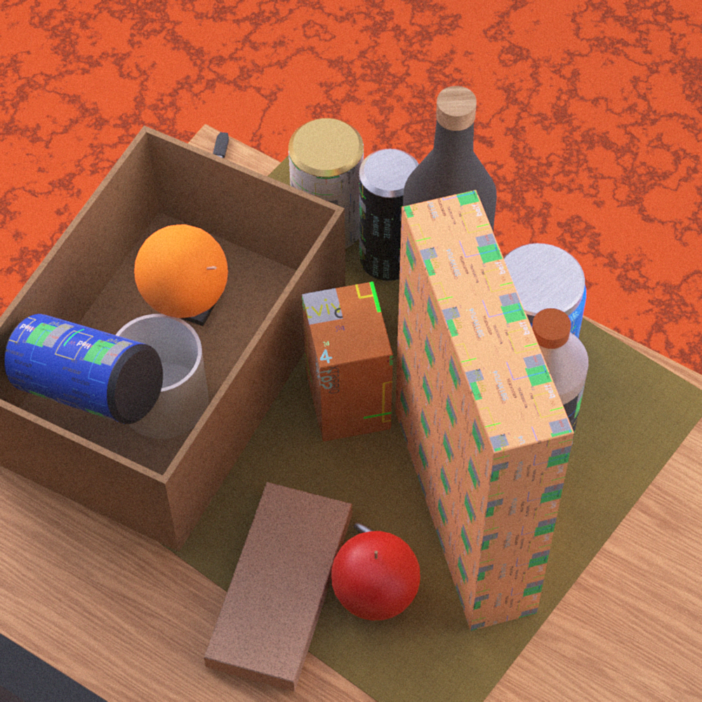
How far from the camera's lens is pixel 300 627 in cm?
139.8

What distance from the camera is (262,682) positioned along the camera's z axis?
1.39 metres

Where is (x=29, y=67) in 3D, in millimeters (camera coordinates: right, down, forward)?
(-545, -482, 2972)

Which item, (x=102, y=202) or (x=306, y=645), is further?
(x=102, y=202)

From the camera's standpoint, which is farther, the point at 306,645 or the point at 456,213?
the point at 306,645

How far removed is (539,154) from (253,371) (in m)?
1.51

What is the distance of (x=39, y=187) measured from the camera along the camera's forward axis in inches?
111.58

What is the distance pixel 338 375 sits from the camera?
1426mm

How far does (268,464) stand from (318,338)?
13.9cm

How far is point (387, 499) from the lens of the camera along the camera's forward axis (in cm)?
148.3

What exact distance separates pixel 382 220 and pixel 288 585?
12.98 inches

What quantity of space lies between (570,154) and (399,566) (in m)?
1.59

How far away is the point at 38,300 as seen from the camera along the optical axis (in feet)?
4.86

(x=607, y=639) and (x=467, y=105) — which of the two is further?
(x=607, y=639)

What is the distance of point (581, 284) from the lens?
145.4 cm

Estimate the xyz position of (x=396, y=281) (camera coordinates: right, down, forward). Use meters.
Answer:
(0.042, -0.063, 1.603)

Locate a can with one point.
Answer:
(382, 211)

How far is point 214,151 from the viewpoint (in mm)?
1680
